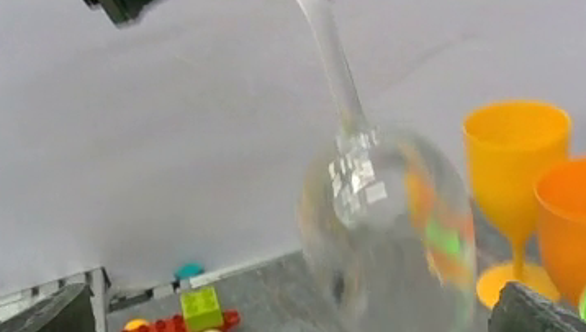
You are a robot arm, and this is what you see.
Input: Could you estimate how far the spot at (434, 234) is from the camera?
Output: It's roughly 0.253 m from the lens.
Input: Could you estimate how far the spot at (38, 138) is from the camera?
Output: It's roughly 0.710 m from the lens.
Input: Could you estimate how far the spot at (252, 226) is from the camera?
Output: It's roughly 0.813 m from the lens.
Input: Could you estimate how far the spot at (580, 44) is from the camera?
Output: It's roughly 0.826 m from the lens.
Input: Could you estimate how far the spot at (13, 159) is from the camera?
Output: It's roughly 0.713 m from the lens.
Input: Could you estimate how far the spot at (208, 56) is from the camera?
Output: It's roughly 0.720 m from the lens.
